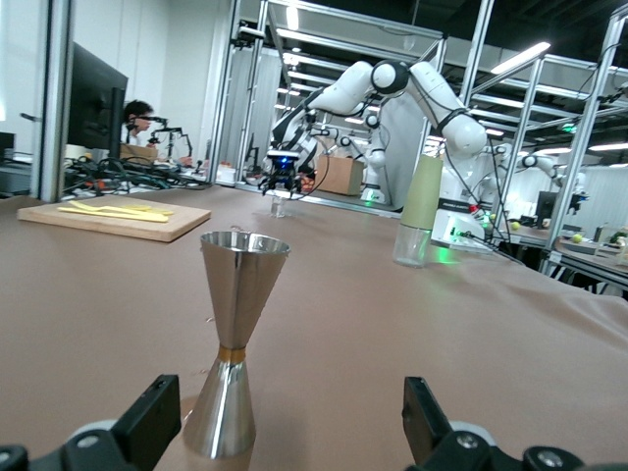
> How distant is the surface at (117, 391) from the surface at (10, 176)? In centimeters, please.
about 72 centimeters
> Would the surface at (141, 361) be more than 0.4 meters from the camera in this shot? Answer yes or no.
no
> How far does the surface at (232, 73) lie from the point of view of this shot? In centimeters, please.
about 196 centimeters
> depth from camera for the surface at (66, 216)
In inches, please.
about 24 inches
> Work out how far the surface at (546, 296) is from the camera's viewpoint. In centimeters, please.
about 75 centimeters
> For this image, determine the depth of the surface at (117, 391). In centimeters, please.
about 24 centimeters
